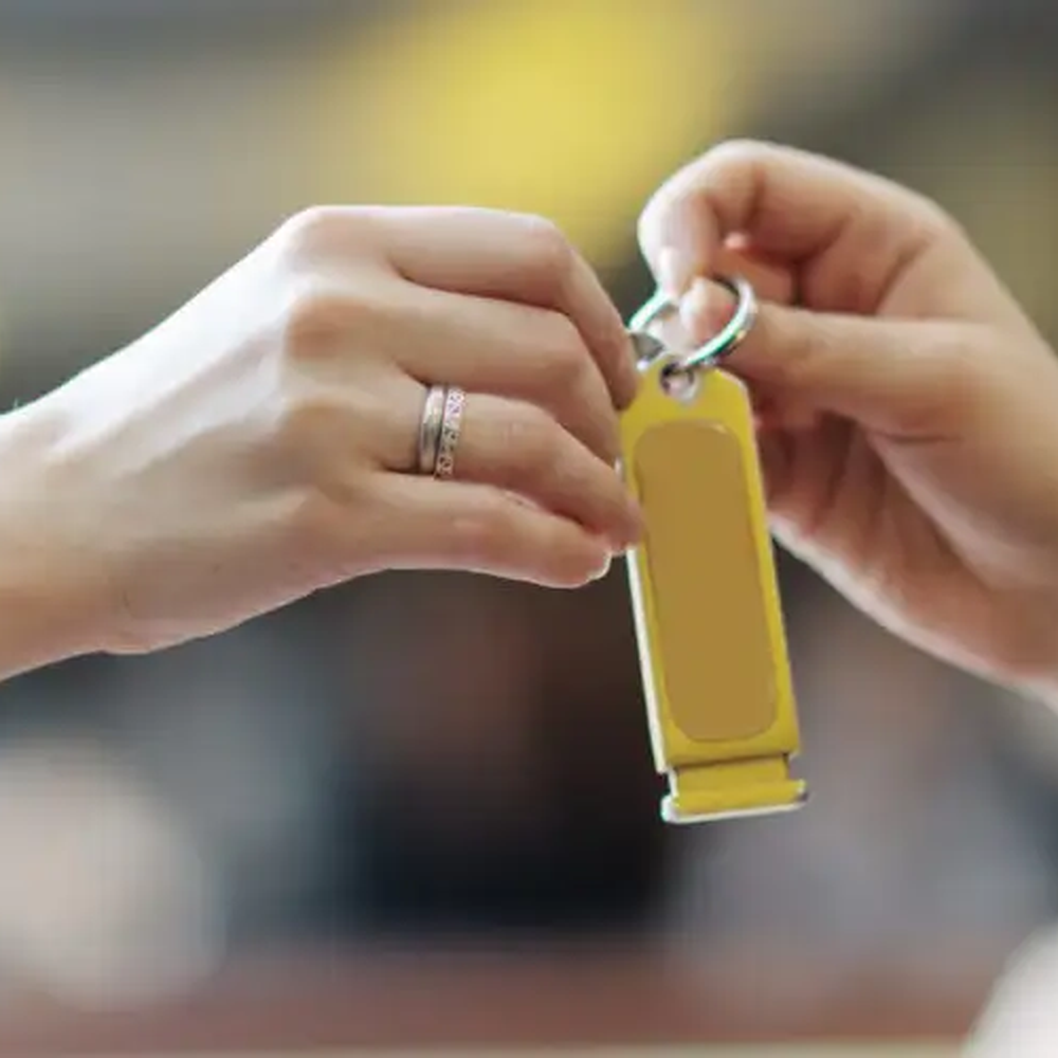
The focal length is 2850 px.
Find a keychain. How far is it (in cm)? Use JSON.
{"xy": [707, 582], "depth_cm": 57.3}
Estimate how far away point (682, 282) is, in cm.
59.7
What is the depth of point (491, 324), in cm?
53.5
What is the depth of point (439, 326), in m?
0.53
